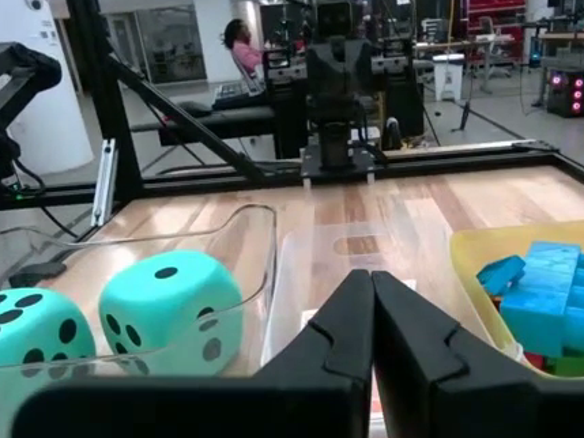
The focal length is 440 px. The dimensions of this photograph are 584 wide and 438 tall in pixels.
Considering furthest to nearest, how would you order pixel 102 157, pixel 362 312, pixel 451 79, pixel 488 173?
pixel 451 79 > pixel 102 157 > pixel 488 173 > pixel 362 312

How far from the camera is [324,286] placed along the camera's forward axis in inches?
17.77

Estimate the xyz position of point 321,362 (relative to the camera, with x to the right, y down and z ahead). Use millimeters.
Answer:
(4, 20, 63)

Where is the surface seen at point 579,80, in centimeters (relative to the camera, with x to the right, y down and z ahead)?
(291.4, -140.1, 419.9)

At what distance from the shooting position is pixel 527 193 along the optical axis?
612 mm

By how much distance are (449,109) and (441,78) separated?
0.350m

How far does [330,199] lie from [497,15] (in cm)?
489.9

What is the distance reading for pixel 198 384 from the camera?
3.6 cm

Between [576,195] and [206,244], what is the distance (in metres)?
0.513

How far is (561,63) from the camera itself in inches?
167.16

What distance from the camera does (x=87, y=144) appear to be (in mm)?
4109

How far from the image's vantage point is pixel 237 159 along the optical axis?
78.3cm

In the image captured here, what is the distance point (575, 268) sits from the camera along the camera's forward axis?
318 mm

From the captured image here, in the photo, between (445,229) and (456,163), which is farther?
(456,163)

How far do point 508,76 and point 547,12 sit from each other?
74.4cm

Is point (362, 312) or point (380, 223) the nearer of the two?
point (362, 312)

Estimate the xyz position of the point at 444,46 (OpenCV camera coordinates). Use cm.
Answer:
(162.5, -183.0, 454.0)

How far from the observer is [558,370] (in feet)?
0.913

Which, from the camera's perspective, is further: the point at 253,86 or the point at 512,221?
the point at 253,86

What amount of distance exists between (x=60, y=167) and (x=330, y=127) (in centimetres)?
380.2

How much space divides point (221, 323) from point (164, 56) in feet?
16.182

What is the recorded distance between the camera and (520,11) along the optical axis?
449.8 cm

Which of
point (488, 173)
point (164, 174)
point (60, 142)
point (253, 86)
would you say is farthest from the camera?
point (60, 142)
